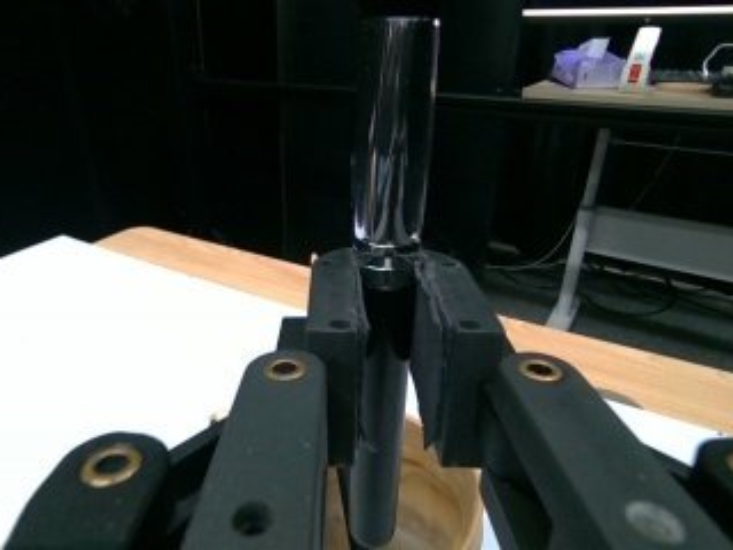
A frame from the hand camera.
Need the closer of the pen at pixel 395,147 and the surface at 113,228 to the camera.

pen at pixel 395,147

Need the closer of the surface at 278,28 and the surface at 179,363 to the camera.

surface at 179,363

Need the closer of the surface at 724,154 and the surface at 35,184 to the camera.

surface at 35,184

